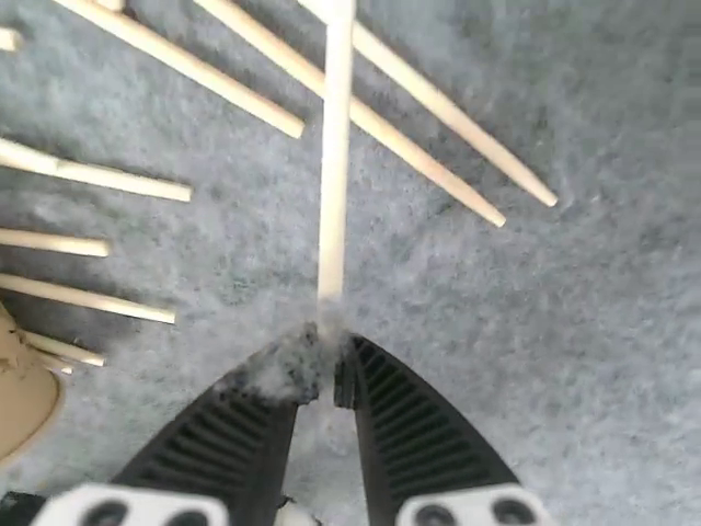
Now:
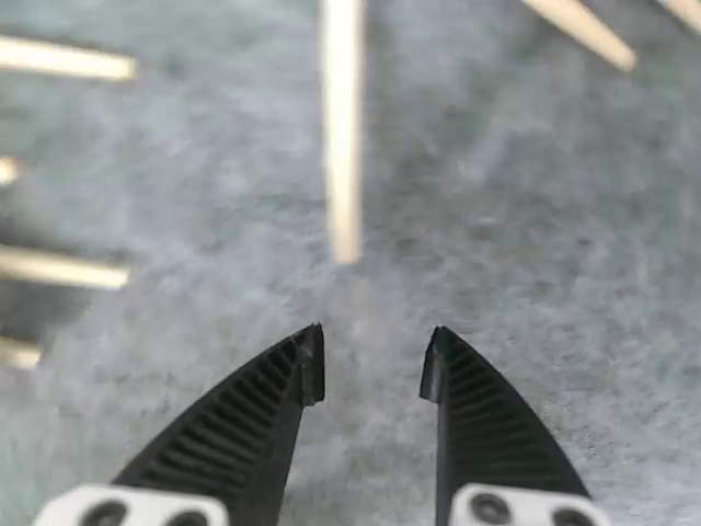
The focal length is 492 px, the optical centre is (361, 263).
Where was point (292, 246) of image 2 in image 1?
[287, 305]
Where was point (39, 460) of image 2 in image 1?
[90, 434]
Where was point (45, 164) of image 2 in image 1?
[125, 243]
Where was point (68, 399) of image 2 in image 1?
[119, 392]
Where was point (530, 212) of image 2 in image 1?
[446, 297]
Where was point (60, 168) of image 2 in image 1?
[135, 246]
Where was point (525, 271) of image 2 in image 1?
[442, 333]
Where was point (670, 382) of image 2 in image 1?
[542, 412]
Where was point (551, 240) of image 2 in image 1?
[459, 316]
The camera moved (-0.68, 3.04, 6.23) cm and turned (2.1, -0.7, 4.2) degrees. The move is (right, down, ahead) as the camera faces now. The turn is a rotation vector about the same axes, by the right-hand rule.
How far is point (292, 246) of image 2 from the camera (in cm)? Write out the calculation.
Same point in image 1: (287, 305)
Lens distortion: small
Corrected for the turn = (287, 305) rotated by (-2.1, 0.7, -4.2) degrees = (297, 328)
Parallax in y = 328 - 246 = 82 px
Pixels from centre = 328 - 263 = 65 px
Depth = (focal length * move down - pixels from centre * move ahead) / parallax = (492 * 3.04 - 65 * 6.23) / 82 = (1495.68 - 404.95) / 82 = 1090.73 / 82 = 13.3 cm
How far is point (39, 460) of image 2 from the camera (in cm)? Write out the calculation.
Same point in image 1: (90, 434)
Lens distortion: small
Corrected for the turn = (90, 434) rotated by (-2.1, 0.7, -4.2) degrees = (108, 473)
Parallax in x = 108 - 39 = 69 px
Pixels from centre = 108 - 361 = -253 px
Depth = (focal length * move right - pixels from centre * move ahead) / parallax = (492 * (-0.68) - (-253) * 6.23) / 69 = (-334.56 - (-1576.19)) / 69 = 1241.63 / 69 = 18.0 cm
